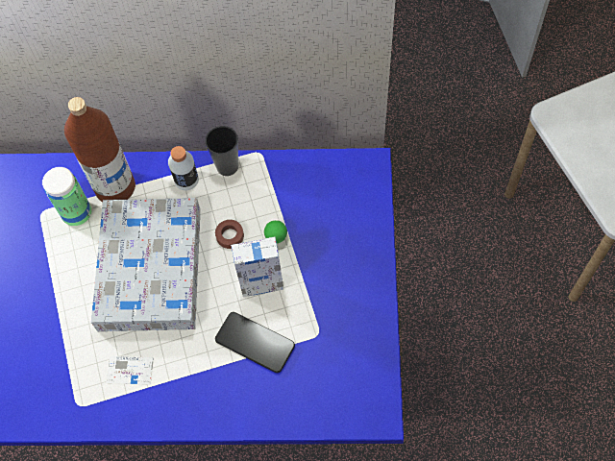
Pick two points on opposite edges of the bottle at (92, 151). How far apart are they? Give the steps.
True span: about 8.4 cm
Edge pixels: (78, 159), (117, 139)
Span in pixels = sqrt((117 - 78)^2 + (159 - 139)^2) = 44 px
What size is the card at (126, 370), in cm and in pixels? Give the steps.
True span: about 8.4 cm
Edge pixels: (108, 370), (151, 370)
Span in pixels = 151 - 108 = 43 px
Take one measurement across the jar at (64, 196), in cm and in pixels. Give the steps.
True span: about 6.2 cm
Edge pixels: (53, 204), (80, 188)
Span in pixels = sqrt((80 - 53)^2 + (204 - 188)^2) = 31 px
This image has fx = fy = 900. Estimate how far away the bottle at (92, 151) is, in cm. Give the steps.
Depth = focal length * true span / span in pixels = 900 * 8.4 / 44 = 171.8 cm
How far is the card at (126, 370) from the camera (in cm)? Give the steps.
Depth = focal length * true span / span in pixels = 900 * 8.4 / 43 = 175.8 cm
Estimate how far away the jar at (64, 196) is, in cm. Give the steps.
Depth = focal length * true span / span in pixels = 900 * 6.2 / 31 = 180.0 cm
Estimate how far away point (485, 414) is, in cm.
252.3
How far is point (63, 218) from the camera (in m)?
1.85
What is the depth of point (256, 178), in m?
1.92
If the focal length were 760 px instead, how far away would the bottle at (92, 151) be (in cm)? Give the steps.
Depth = focal length * true span / span in pixels = 760 * 8.4 / 44 = 145.1 cm
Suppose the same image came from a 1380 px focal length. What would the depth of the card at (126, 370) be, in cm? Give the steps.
Depth = focal length * true span / span in pixels = 1380 * 8.4 / 43 = 269.6 cm
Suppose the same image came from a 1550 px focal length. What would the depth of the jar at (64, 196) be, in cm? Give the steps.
Depth = focal length * true span / span in pixels = 1550 * 6.2 / 31 = 310.0 cm
